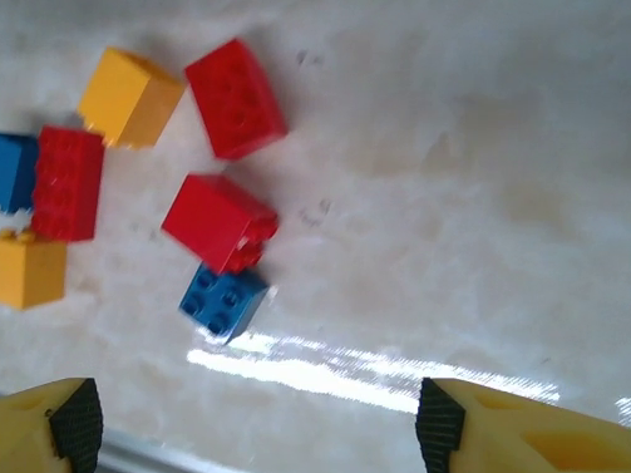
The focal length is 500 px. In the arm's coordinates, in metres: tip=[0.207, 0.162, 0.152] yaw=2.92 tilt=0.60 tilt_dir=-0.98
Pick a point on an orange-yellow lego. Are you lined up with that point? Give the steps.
Orange-yellow lego: pixel (129, 98)
Going straight down, the gripper lands at: (399, 279)
Gap right in the picture ≈ -0.123 m
Gap up in the picture ≈ 0.086 m
Picture right, in the arm's axes = (cos(yaw), sin(yaw)) = (cos(2.92), sin(2.92)) = (-0.976, 0.220)
Picture up, in the arm's axes = (-sin(yaw), cos(yaw)) = (-0.220, -0.976)
Move = gap right · picture right + gap up · picture up = -0.123 · (-0.976, 0.220) + 0.086 · (-0.220, -0.976) = (0.101, -0.111) m
New position = tip + move = (0.207, 0.162) + (0.101, -0.111) = (0.308, 0.051) m
Distance to move = √(0.101² + (-0.111)²) = 0.150 m
Lined up (within 0.02 m)? 0.150 ≥ 0.02, so no
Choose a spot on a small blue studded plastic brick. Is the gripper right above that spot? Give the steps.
Small blue studded plastic brick: pixel (222, 301)
Going straight down, the gripper lands at: (399, 279)
Gap right in the picture ≈ -0.077 m
Gap up in the picture ≈ -0.011 m
Picture right, in the arm's axes = (cos(yaw), sin(yaw)) = (cos(2.92), sin(2.92)) = (-0.976, 0.220)
Picture up, in the arm's axes = (-sin(yaw), cos(yaw)) = (-0.220, -0.976)
Move = gap right · picture right + gap up · picture up = -0.077 · (-0.976, 0.220) + (-0.011) · (-0.220, -0.976) = (0.078, -0.006) m
New position = tip + move = (0.207, 0.162) + (0.078, -0.006) = (0.285, 0.156) m
Distance to move = √(0.078² + (-0.006)²) = 0.078 m
Lined up (within 0.02 m)? 0.078 ≥ 0.02, so no
